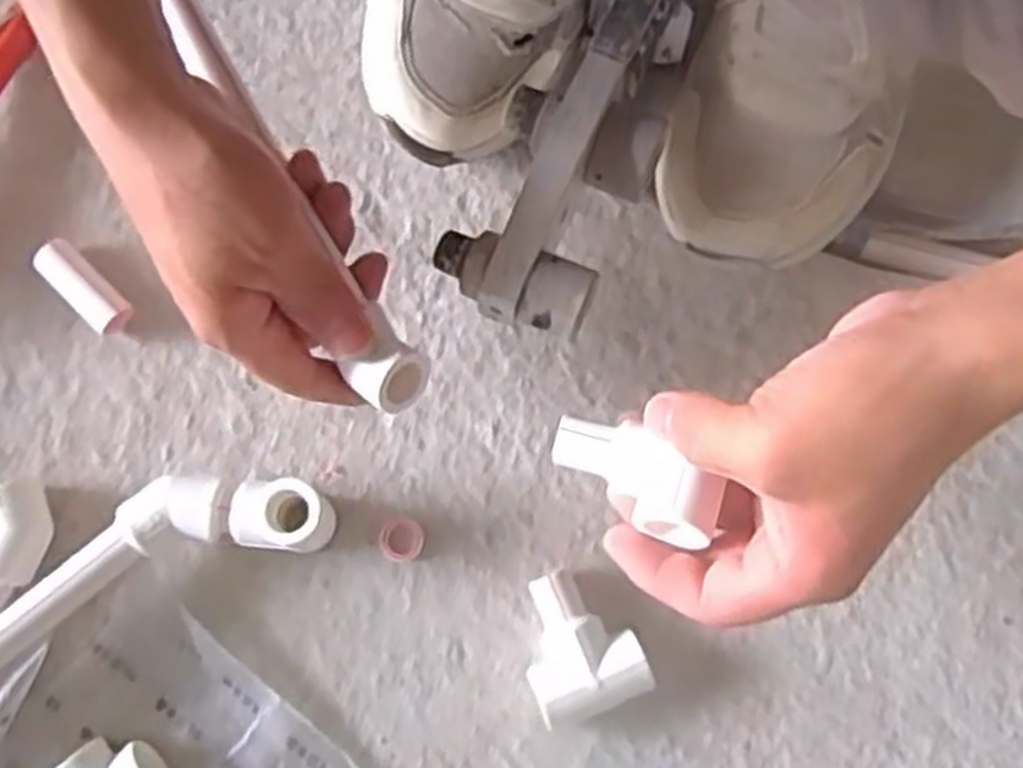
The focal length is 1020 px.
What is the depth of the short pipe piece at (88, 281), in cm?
51.6
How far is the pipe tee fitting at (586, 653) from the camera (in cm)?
47.9
